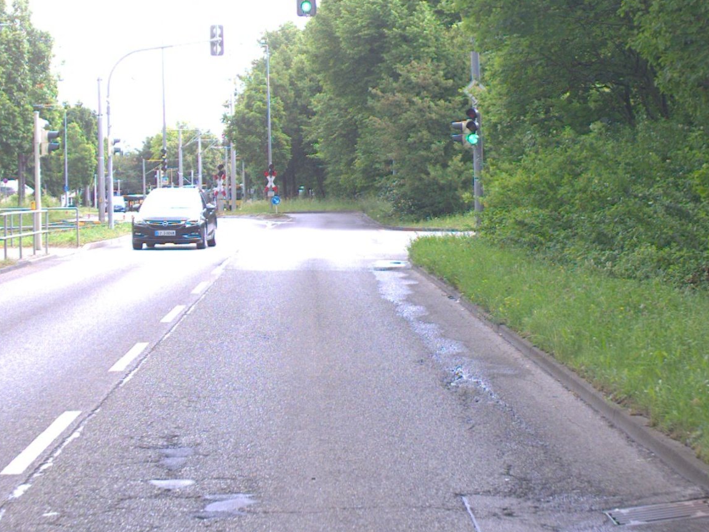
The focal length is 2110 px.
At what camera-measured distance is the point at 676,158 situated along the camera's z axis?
88.4 ft

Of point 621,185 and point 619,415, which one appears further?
point 621,185

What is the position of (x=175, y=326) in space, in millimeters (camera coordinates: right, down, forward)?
(-1939, 645, 22820)

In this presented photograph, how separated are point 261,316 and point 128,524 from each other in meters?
14.7

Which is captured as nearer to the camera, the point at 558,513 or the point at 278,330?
the point at 558,513

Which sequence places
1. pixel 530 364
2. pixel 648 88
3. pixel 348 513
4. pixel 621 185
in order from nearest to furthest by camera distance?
pixel 348 513
pixel 530 364
pixel 621 185
pixel 648 88

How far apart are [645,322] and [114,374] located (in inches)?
171

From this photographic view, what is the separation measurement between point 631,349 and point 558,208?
16451mm

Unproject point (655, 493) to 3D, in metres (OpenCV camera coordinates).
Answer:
(1.53, 1.15, 10.75)

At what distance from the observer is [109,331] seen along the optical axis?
71.9 feet

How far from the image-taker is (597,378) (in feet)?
50.5

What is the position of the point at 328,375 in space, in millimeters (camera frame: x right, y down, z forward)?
(-207, 877, 17068)

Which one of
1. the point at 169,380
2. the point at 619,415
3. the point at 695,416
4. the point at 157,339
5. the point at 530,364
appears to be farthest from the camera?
the point at 157,339

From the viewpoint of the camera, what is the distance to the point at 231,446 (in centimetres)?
1257

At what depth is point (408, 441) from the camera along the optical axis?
12.7 metres

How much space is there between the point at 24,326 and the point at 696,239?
24.2 ft

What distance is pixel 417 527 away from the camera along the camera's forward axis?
9487 millimetres

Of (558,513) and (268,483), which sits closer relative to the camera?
(558,513)

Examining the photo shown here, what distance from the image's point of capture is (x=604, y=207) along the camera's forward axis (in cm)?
2753

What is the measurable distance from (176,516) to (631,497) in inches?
90.9

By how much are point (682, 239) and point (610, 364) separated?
8383 millimetres

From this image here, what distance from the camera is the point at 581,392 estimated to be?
1563 centimetres

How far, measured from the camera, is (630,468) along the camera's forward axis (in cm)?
1162
